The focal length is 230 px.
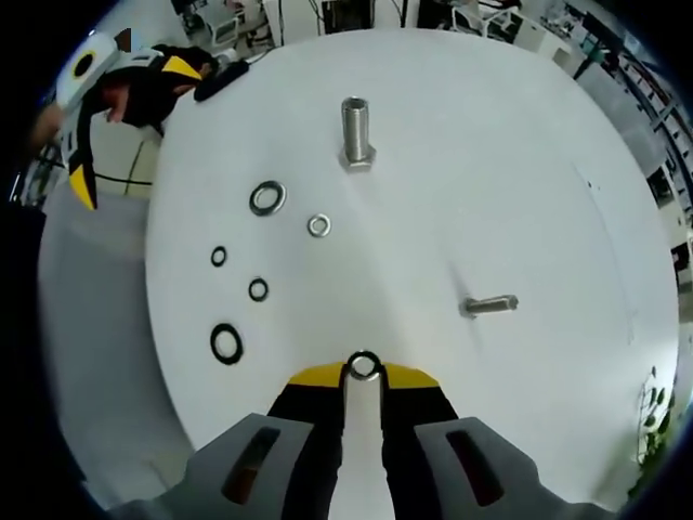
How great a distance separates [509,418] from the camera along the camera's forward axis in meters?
0.131

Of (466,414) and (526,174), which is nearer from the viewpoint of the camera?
(466,414)

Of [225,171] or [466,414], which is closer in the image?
[466,414]

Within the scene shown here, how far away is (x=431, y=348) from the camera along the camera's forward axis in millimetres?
153

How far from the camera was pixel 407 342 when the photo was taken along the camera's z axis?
155 millimetres

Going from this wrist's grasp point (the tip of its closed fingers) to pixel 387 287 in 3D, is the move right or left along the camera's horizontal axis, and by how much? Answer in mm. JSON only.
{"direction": "right", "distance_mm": 19}

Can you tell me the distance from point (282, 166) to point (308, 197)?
0.049m

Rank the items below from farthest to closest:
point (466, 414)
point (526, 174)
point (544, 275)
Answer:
1. point (526, 174)
2. point (544, 275)
3. point (466, 414)

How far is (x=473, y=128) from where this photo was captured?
0.203 metres

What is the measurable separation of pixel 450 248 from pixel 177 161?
1.118ft

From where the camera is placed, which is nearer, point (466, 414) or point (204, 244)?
point (466, 414)

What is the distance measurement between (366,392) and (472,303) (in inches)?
3.93

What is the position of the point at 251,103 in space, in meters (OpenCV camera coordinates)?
(-0.139, -0.218, 0.230)

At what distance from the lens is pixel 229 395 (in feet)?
0.487

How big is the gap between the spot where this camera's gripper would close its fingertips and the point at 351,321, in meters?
0.042

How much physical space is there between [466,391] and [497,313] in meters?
0.066

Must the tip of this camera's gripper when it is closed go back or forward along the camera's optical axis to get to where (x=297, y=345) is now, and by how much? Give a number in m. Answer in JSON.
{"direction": "forward", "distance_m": 0.032}

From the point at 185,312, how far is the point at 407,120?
0.961 ft

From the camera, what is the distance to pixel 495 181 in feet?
0.604

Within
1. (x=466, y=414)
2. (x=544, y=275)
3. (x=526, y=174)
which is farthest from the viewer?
(x=526, y=174)

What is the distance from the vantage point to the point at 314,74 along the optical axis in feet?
0.788

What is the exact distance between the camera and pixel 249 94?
0.238 meters

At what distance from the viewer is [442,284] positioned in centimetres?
16.4

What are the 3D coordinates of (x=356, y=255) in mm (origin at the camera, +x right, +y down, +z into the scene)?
(2, -7, 172)

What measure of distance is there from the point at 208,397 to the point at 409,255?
213mm

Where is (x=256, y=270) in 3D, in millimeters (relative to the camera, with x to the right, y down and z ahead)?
(-79, 4, 173)

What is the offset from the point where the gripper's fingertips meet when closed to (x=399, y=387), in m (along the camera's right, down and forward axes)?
(0.014, -0.011, -0.041)
